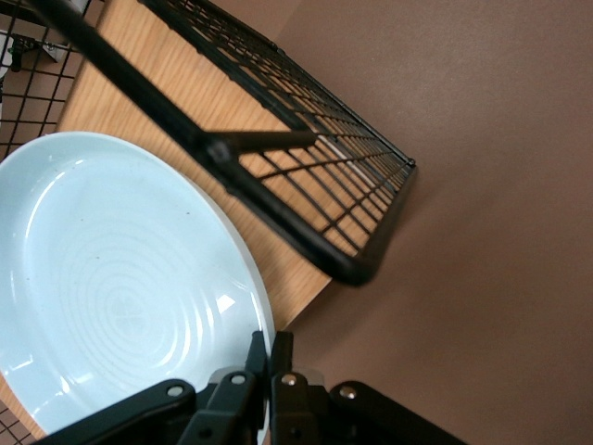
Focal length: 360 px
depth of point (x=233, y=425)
3.6 inches
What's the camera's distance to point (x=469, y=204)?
10.7 inches
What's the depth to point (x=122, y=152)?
6.0 inches
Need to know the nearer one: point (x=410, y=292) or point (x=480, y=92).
Point (x=480, y=92)
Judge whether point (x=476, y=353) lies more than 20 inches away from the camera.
No
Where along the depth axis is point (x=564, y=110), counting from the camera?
9.4 inches
